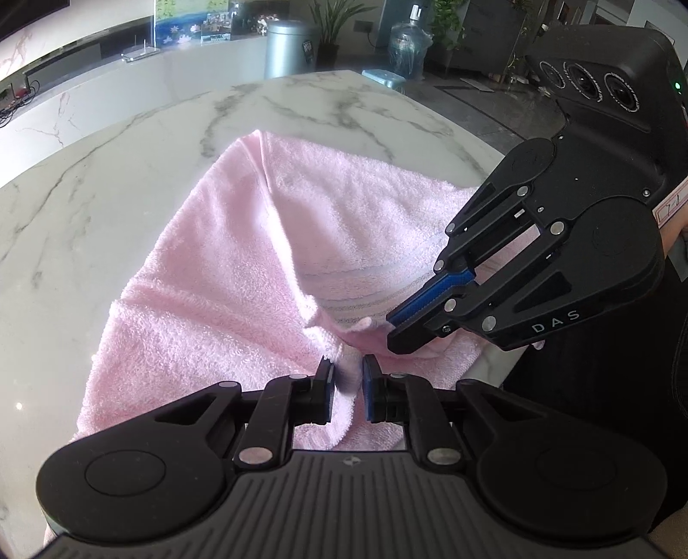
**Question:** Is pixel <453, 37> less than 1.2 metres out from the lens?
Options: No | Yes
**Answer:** No

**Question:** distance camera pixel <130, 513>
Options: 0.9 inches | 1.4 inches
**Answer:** 1.4 inches

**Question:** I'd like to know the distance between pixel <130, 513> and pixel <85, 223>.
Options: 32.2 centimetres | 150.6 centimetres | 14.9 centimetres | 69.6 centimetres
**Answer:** 32.2 centimetres

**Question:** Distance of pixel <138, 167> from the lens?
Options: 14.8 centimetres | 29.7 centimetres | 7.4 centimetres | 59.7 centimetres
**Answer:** 29.7 centimetres

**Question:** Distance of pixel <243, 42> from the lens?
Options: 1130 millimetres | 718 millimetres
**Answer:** 1130 millimetres

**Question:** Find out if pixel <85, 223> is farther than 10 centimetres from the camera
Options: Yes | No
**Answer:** Yes

